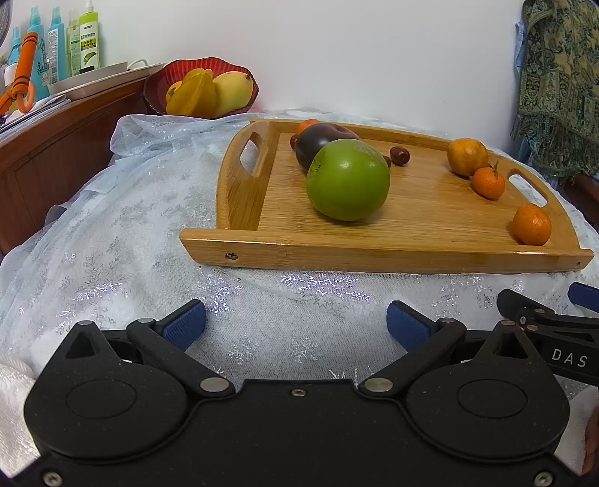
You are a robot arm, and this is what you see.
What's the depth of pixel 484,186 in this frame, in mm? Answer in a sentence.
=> The range from the camera to pixel 484,186 is 250 mm.
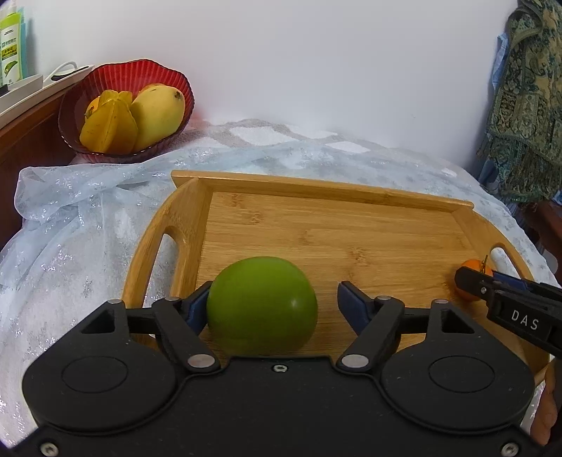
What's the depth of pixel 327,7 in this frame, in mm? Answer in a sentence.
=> The range from the camera to pixel 327,7 is 358 mm.
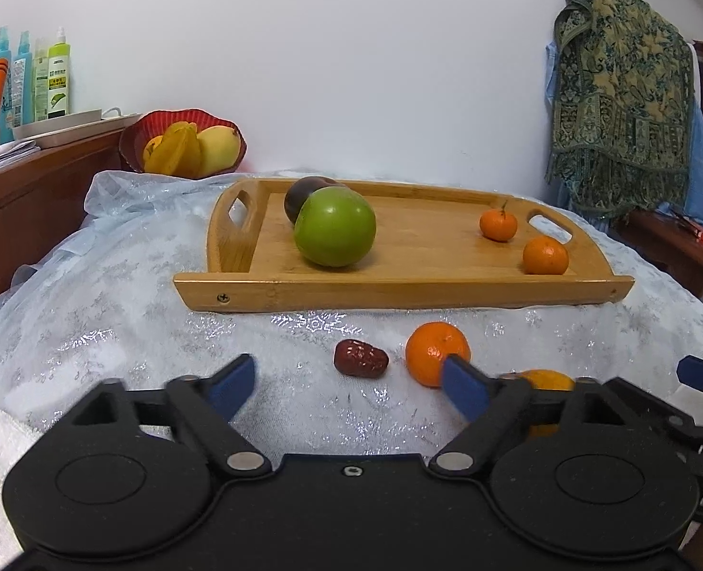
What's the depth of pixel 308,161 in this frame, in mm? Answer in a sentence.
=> The range from the camera to pixel 308,161 is 703 mm.
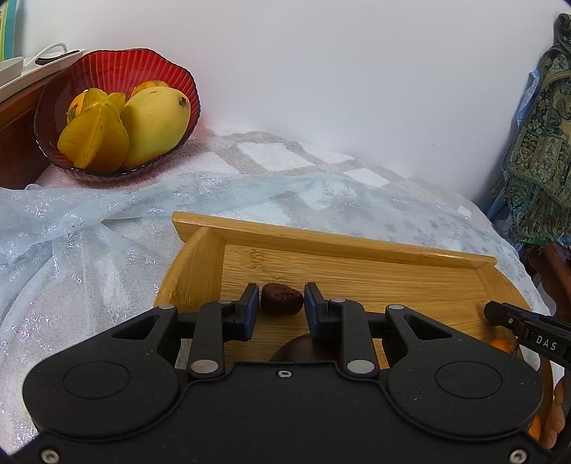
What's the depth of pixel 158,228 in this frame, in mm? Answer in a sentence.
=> The range from the camera to pixel 158,228 is 201 mm.
